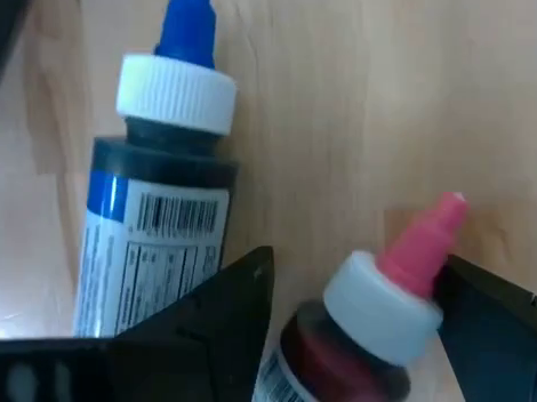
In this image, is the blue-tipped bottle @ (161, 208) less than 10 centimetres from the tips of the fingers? yes
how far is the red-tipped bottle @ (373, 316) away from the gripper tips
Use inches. 1.1 inches
